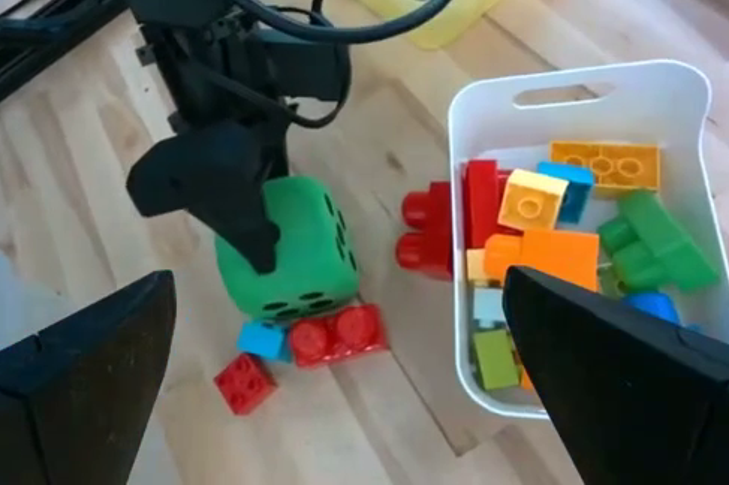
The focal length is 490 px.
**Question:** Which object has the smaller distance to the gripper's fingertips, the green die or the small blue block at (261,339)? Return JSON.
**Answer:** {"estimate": "green die"}

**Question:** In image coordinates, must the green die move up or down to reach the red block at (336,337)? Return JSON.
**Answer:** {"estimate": "down"}

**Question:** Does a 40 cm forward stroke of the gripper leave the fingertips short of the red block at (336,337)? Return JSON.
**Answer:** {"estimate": false}

